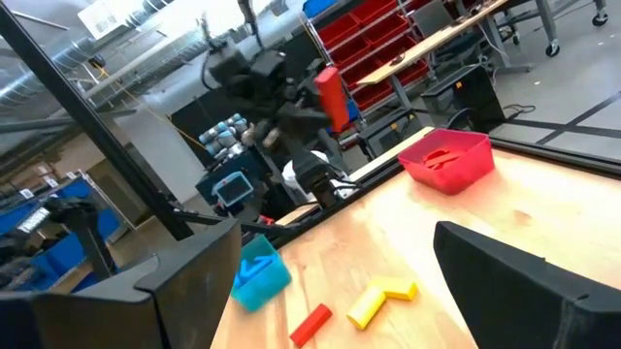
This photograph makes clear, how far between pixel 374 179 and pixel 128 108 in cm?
518.7

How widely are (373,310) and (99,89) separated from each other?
4966 millimetres

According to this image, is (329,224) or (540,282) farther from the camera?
(329,224)

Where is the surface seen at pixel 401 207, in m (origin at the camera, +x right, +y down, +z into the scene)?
(0.194, 0.069, 0.682)

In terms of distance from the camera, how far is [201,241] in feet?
0.27

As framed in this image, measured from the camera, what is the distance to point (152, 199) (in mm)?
758

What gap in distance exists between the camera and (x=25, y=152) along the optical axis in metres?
4.34

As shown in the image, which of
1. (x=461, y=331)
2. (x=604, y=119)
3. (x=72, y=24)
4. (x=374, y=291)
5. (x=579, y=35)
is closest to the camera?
(x=461, y=331)

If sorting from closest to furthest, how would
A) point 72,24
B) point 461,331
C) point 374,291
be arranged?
point 461,331, point 374,291, point 72,24

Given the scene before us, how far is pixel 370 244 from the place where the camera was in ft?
2.06

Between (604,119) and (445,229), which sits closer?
(445,229)

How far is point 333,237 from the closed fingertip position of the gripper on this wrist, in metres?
0.64

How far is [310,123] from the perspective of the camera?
1.515ft

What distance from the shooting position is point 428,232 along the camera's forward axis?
0.56 m

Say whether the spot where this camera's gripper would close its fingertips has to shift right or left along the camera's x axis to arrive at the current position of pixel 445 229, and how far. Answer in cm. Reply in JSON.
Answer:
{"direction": "right", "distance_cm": 3.2}

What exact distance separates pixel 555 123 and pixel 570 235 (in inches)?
88.31

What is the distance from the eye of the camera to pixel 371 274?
21.59 inches

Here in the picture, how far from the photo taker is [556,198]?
1.517ft

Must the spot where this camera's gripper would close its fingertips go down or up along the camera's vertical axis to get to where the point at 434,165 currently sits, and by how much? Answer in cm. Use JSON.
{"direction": "up", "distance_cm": 4.3}

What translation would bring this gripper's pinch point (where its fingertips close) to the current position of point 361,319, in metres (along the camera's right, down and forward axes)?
(0.060, 0.187, 0.339)

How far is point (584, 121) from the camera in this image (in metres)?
1.99

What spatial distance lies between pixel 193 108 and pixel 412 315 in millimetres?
5104

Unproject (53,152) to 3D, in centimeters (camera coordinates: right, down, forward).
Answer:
(-374.9, -34.6, 450.5)

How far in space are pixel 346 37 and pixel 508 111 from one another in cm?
245.4

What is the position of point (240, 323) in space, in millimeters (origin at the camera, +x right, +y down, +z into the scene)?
(-148, 303, 644)

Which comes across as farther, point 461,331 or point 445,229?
point 461,331

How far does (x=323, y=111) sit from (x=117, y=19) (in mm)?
3754
